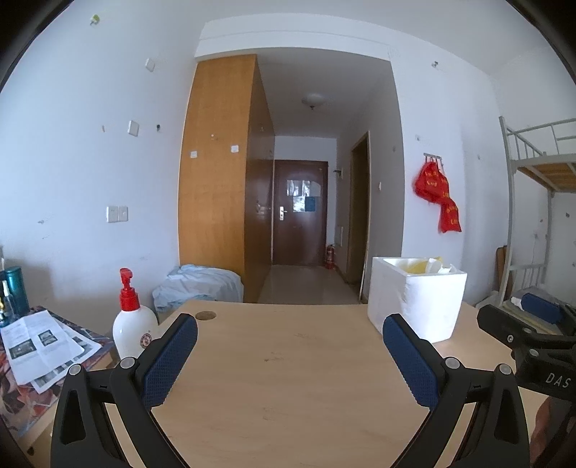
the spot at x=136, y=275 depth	1.13 m.
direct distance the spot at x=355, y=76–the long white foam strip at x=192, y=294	Not in frame.
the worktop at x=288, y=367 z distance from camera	0.35 m.
